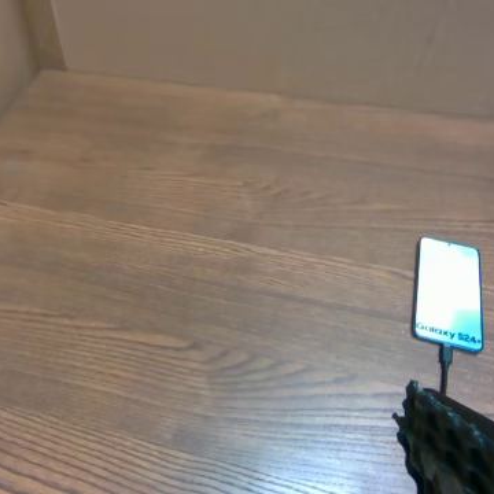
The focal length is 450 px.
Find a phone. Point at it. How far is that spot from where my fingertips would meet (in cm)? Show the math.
Where the fingertips would meet: at (190, 405), depth: about 9.5 cm
Phone: at (448, 316), depth: about 53.2 cm
Ahead = object depth - fingertip depth = 53.2 - 9.5 = 43.7 cm
Right of the fingertips: about 30.5 cm
Down from the fingertips: about 4.9 cm
Total distance = sqrt(ahead^2 + right^2 + down^2) = sqrt(43.7^2 + 30.5^2 + 4.9^2) = 53.5 cm
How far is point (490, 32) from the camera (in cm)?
68.1
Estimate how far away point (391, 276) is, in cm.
57.4
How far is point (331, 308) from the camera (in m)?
0.547
